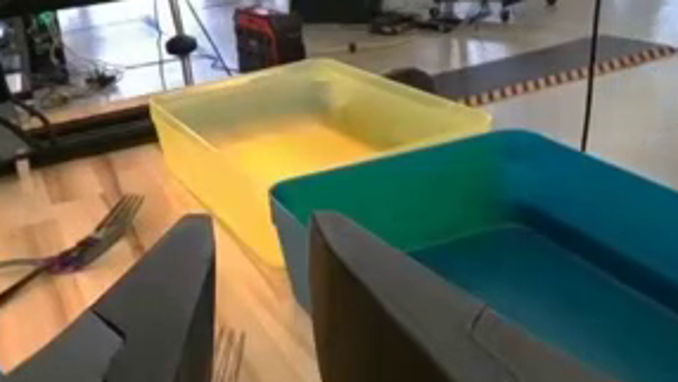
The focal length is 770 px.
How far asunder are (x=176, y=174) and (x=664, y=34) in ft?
12.199

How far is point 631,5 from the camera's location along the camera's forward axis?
443.2 centimetres

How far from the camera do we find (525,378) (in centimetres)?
6.8

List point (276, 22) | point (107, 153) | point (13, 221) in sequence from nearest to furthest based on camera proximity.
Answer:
point (13, 221)
point (107, 153)
point (276, 22)

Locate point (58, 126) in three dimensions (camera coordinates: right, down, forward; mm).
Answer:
(-291, -65, 762)

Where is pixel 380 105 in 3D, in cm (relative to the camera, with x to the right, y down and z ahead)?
(3.3, -7.5, 68.2)

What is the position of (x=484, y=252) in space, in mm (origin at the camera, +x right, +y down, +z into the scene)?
(88, 37, 514)

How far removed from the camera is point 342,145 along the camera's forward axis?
2.357ft

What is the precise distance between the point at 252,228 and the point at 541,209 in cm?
18.6

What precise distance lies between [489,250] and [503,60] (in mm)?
3445

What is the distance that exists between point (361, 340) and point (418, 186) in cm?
41.7

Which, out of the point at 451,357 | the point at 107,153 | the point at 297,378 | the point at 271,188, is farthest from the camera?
the point at 107,153

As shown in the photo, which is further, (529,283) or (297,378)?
(529,283)

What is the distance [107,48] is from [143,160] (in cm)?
316.8

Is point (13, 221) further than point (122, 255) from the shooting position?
Yes

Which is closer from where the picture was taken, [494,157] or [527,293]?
[527,293]

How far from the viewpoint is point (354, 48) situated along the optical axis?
4191 mm

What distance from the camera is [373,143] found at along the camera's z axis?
698mm

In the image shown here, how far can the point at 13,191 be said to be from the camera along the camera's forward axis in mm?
664

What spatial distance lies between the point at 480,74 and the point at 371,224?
3.270 metres

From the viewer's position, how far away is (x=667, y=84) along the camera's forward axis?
343.7cm

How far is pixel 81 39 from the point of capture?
12.565ft

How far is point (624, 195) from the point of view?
0.463 m
